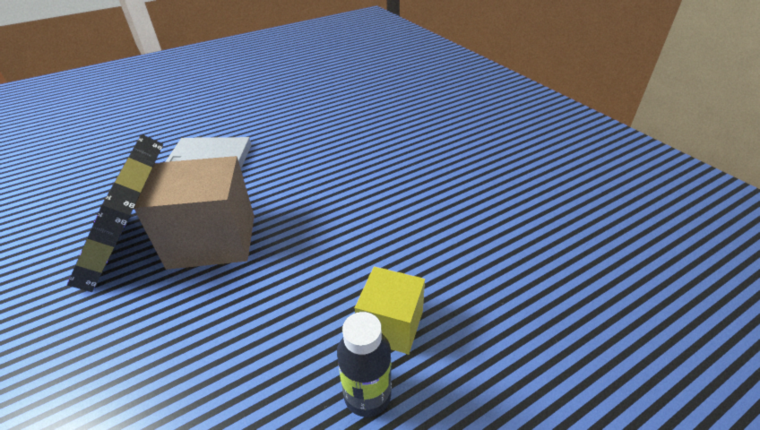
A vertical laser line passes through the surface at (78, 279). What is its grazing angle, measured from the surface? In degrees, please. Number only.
0
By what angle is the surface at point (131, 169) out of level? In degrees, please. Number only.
38
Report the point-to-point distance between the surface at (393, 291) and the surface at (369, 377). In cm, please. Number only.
10.1
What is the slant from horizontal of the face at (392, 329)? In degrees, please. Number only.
90
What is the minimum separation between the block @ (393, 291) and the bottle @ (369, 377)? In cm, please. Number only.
2.8
